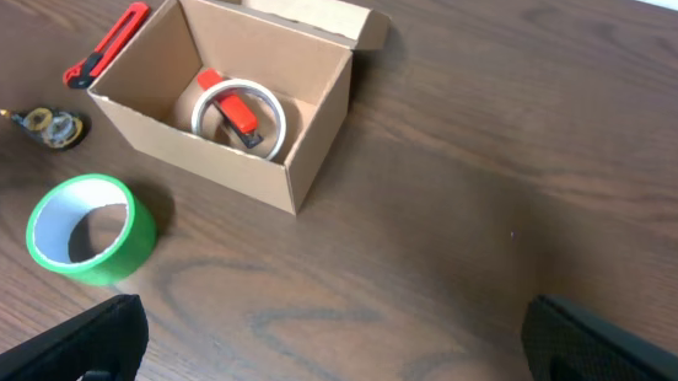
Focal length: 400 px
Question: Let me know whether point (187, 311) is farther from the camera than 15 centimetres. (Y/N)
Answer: Y.

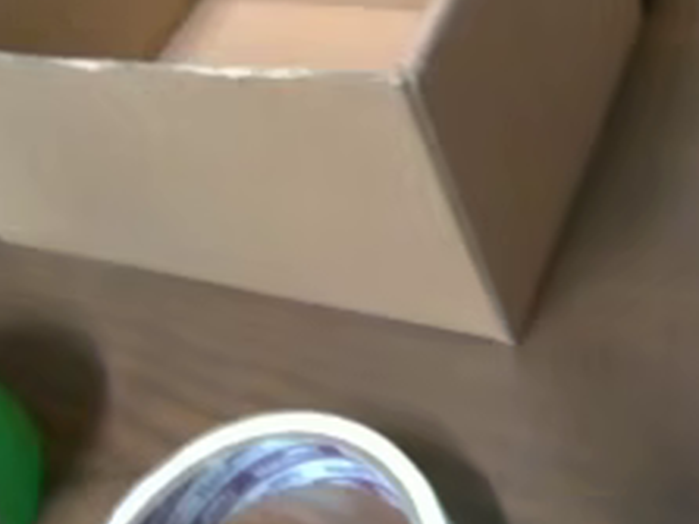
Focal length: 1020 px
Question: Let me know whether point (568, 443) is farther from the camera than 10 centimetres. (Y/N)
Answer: Y.

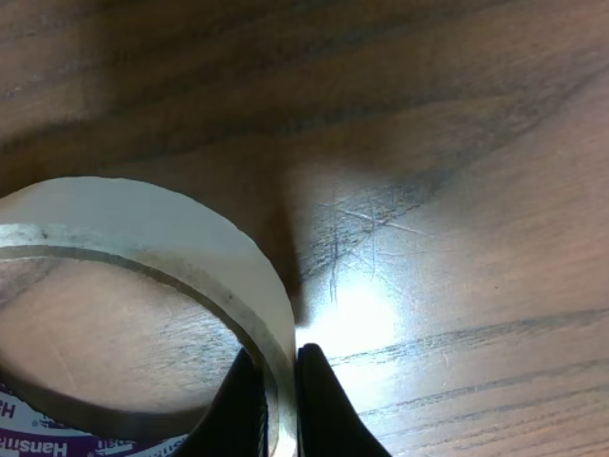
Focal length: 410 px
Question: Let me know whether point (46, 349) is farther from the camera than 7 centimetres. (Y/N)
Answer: Y.

